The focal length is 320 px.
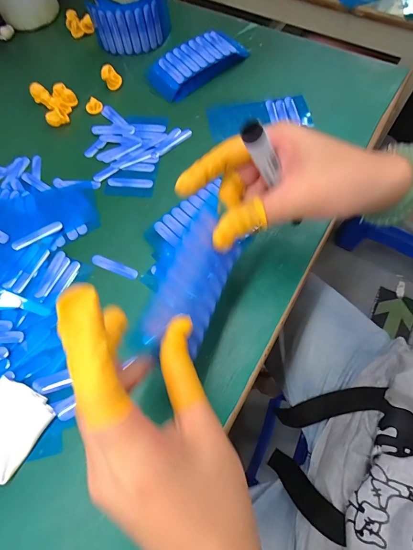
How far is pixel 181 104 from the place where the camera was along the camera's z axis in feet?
1.311

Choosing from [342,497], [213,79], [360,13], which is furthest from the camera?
[360,13]

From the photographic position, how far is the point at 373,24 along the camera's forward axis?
1.536 ft

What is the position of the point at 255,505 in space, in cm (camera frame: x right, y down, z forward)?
(6.4, 30.1, 41.3)

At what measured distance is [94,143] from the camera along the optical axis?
14.96 inches

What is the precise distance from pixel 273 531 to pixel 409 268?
99.2cm

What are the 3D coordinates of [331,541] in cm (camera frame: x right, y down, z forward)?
(12.9, 27.6, 32.7)

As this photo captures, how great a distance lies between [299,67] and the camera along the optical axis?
1.438 ft

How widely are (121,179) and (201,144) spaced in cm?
10.3

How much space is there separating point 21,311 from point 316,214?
27.0cm

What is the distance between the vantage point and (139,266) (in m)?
0.313

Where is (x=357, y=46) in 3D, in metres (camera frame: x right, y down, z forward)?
(0.244, -0.369, 0.511)

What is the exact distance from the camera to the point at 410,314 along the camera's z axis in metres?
1.070

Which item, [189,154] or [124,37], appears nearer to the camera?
[189,154]

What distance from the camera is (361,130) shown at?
0.458 meters

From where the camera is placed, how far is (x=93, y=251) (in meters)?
0.320

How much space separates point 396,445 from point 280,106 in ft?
1.279

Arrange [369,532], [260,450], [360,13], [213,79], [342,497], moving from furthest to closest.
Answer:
[260,450] > [360,13] > [213,79] > [342,497] > [369,532]

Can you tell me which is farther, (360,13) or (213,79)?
(360,13)

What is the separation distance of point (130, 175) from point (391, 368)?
0.393 m

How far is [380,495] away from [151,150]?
16.10 inches

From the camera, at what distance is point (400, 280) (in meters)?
1.109

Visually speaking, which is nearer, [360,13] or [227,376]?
[227,376]
